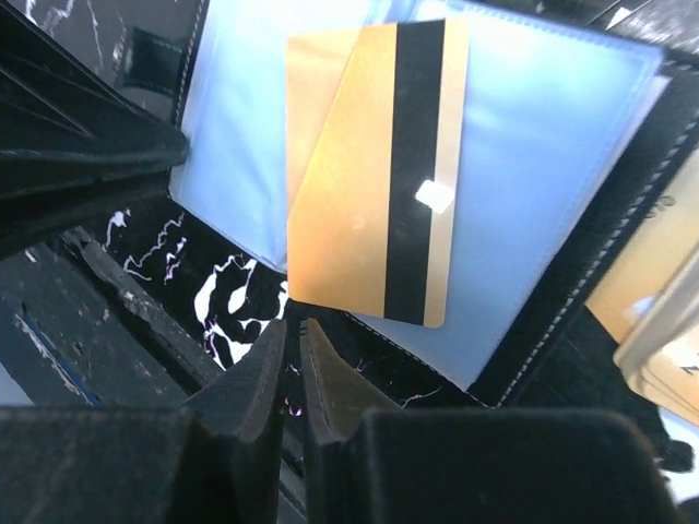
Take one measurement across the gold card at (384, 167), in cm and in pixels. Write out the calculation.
Physical size: about 4.5 cm
Opposite edges: (310, 160), (457, 174)
Apparent size = sqrt((457 - 310)^2 + (174 - 160)^2) = 148 px
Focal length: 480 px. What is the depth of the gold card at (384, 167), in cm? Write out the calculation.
Depth = focal length * physical size / apparent size = 480 * 4.5 / 148 = 14.6 cm
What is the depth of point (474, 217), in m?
0.129
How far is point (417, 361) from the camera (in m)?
0.156
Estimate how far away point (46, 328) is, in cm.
29.8
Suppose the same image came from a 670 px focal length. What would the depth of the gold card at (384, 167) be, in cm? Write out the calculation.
Depth = focal length * physical size / apparent size = 670 * 4.5 / 148 = 20.4 cm
